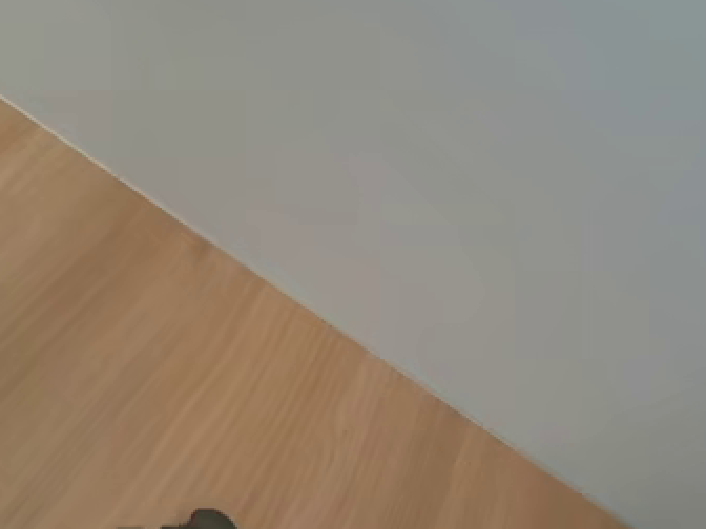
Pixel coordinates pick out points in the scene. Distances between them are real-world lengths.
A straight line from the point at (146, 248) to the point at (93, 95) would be 10.3 cm long.
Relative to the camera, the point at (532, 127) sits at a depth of 43.8 cm.
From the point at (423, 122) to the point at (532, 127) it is 5.6 cm.
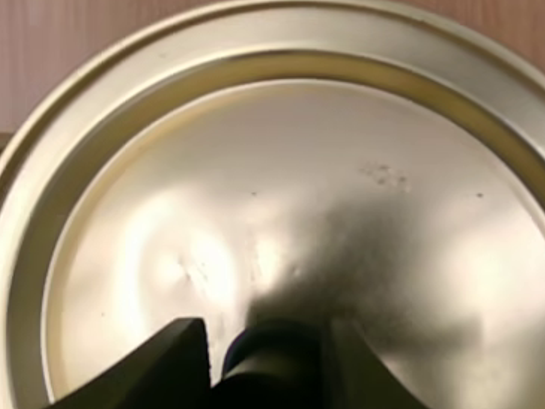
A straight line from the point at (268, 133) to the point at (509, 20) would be 9.9 cm long.
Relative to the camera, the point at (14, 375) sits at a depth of 14.7 cm.
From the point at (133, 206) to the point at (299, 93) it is 4.9 cm.
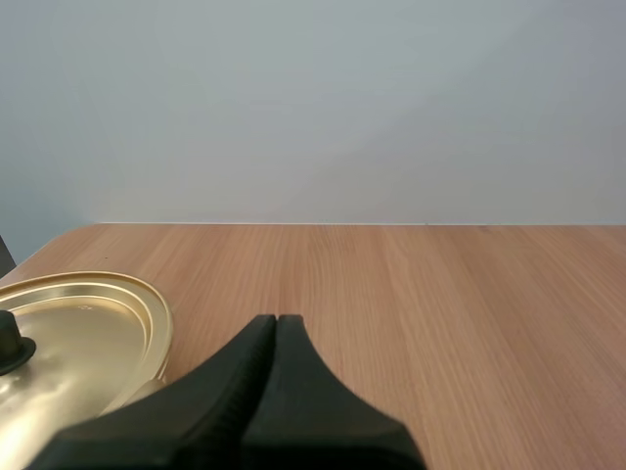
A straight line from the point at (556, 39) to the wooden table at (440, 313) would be 31.0 cm long.
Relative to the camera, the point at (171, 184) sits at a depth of 48.1 cm.
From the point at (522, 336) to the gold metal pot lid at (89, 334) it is 32.9 cm.
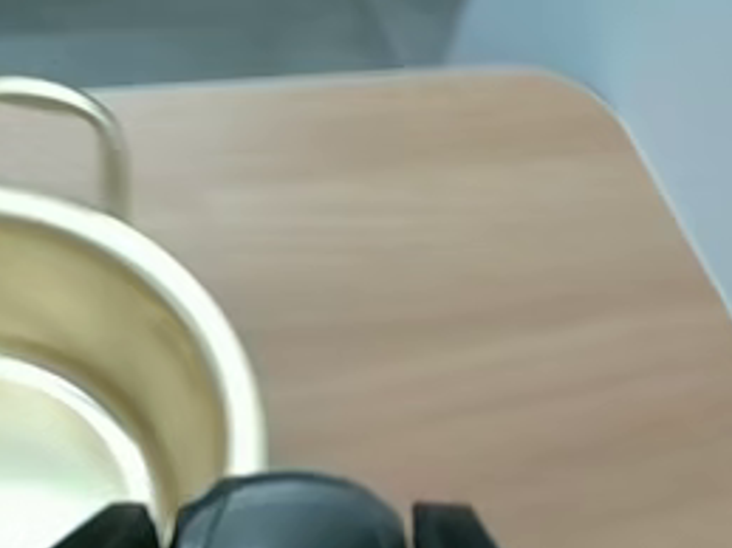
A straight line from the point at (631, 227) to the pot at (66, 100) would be 26.0 cm long.
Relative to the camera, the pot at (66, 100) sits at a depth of 31.7 cm.
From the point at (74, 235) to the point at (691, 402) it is 24.7 cm.
